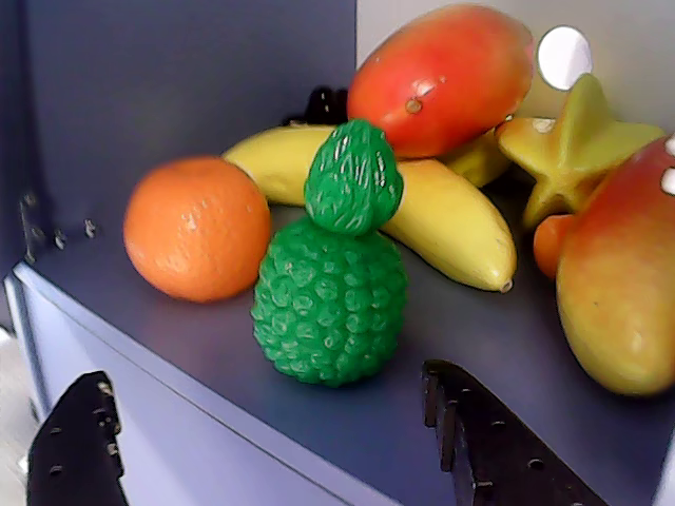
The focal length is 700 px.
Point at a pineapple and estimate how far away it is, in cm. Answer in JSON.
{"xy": [327, 313], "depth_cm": 17.2}
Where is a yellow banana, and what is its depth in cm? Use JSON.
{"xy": [446, 220], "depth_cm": 24.2}
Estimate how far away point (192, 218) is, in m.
0.22
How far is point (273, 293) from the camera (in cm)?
17.8
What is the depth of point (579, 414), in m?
0.18
